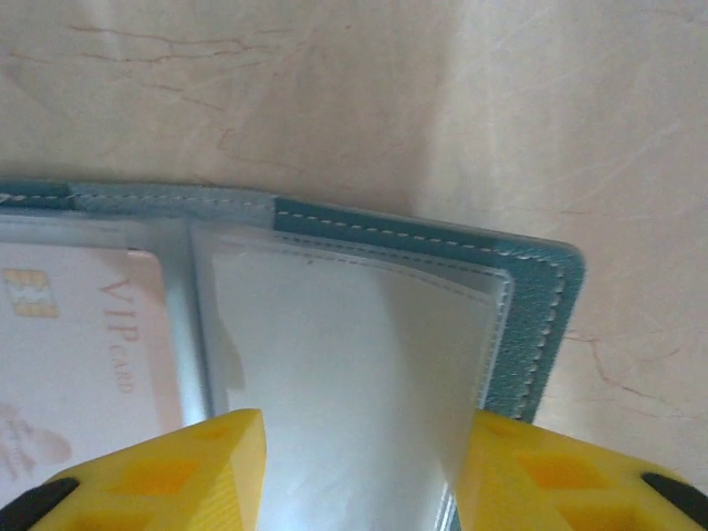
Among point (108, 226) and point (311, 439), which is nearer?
point (108, 226)

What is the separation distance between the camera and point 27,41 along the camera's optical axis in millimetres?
77

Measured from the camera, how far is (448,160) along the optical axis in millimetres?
89

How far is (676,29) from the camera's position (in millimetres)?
79

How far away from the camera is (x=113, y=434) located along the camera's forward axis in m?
0.112

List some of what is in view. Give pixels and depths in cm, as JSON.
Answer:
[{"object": "white sheet", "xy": [354, 343], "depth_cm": 10.1}, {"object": "pale pink credit card", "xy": [89, 343], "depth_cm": 10.0}]

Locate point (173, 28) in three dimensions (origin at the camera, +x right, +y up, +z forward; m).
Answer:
(-0.031, 0.043, 0.077)

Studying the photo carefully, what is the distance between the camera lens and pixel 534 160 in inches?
3.53

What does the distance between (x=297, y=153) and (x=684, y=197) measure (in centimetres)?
8.4

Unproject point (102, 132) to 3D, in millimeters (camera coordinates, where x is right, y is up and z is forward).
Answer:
(-49, 27, 85)

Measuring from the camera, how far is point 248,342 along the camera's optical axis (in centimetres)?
10.2

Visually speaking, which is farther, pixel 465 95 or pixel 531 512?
pixel 465 95

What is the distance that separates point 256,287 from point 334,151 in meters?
0.034

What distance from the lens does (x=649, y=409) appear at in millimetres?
124

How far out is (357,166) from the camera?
0.089m

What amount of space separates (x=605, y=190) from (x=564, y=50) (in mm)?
31

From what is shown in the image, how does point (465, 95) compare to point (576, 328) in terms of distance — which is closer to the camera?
point (465, 95)

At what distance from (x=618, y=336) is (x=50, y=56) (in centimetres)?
14.1
